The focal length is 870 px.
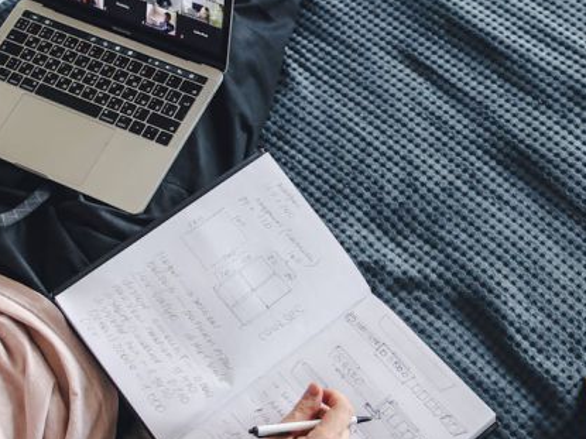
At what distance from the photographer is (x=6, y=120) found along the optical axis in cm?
105

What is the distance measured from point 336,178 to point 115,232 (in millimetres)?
277

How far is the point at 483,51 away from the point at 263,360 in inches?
20.2

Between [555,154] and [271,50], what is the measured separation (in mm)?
385

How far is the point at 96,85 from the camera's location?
106 cm

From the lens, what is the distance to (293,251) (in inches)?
38.7

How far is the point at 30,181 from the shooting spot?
3.41 feet

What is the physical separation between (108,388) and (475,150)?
52 centimetres

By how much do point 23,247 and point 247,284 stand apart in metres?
0.26

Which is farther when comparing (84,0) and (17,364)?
(84,0)

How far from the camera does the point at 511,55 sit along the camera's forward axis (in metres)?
1.13

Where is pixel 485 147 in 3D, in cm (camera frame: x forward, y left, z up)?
(109, -24, 9)

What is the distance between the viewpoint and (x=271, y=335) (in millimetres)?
948

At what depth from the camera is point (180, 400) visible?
919 mm

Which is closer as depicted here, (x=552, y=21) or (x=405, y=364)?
(x=405, y=364)

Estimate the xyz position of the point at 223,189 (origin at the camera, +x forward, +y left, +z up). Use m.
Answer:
(1.01, 0.08, 0.03)

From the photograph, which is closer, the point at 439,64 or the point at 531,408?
the point at 531,408

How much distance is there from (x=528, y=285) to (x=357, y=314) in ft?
0.67

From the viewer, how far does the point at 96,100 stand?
1.05m

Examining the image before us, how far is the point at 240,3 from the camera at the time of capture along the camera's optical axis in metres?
1.14

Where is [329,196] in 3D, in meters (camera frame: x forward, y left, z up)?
(1.07, -0.05, 0.03)
